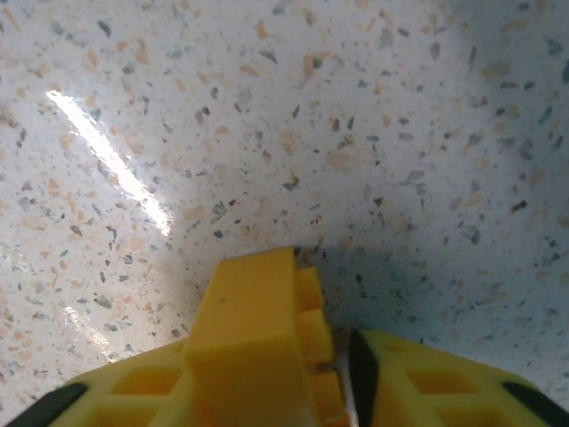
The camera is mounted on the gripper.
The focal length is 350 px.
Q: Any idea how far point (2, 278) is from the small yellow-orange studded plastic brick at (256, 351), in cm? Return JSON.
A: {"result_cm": 7.5}
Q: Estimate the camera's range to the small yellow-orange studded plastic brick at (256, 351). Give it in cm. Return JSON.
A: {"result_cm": 5.7}
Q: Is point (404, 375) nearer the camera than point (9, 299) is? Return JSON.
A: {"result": true}
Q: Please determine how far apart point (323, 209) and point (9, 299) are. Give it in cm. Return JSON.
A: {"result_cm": 8.5}
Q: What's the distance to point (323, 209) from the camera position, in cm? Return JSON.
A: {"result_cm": 8.0}
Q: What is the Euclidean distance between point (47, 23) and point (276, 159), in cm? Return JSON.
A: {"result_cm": 5.2}
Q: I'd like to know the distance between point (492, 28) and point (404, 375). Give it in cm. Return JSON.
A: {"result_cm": 6.9}
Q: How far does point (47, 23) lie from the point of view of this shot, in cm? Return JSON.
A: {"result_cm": 6.7}
